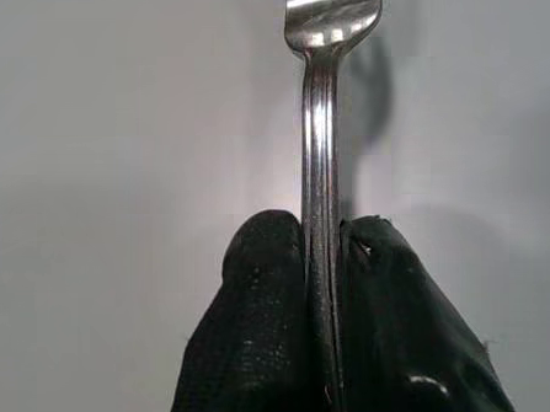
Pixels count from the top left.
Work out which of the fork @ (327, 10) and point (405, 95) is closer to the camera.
the fork @ (327, 10)
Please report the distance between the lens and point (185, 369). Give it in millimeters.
68 mm or so.
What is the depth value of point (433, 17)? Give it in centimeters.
Estimated at 14.1 cm.
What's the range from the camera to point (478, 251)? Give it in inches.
Close to 4.5 in.
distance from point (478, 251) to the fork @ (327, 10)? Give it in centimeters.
About 6.4 cm.
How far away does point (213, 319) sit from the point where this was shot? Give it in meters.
Roughly 0.070 m from the viewpoint.
